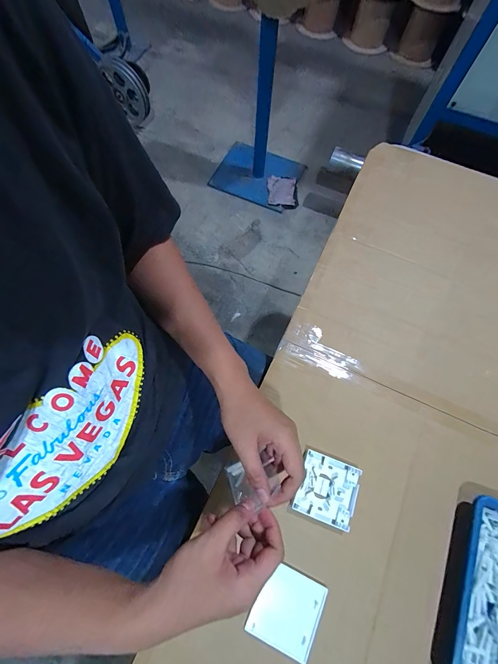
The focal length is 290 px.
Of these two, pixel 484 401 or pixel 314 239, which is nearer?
pixel 484 401

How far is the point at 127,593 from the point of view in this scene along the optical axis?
272mm

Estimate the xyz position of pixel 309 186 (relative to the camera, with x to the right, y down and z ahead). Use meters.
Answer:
(0.337, -0.806, 1.609)

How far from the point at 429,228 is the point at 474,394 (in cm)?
35.2

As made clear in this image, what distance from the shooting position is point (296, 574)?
400mm

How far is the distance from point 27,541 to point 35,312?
26.6 cm

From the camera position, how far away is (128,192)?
0.944ft

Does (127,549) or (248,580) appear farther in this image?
(127,549)

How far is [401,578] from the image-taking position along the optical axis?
0.400 meters

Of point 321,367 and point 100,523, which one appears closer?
point 100,523

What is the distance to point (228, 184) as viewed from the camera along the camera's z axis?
5.273 feet

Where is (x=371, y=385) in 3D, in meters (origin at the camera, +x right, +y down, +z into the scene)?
(0.212, 0.092, 0.504)

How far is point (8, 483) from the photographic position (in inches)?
9.83

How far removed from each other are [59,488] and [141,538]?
0.591ft

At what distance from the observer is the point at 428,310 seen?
22.34 inches

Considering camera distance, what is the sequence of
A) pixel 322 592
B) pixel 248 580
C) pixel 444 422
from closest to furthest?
pixel 248 580
pixel 322 592
pixel 444 422

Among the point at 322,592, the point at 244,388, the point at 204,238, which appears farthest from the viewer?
the point at 204,238

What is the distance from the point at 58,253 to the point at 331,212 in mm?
1557

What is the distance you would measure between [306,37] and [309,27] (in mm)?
51

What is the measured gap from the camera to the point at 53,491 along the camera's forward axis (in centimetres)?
27.4

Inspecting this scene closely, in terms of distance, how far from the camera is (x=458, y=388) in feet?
1.656

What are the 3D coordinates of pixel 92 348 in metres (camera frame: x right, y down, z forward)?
(-0.149, 0.016, 0.276)

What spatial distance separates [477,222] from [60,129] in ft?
2.539
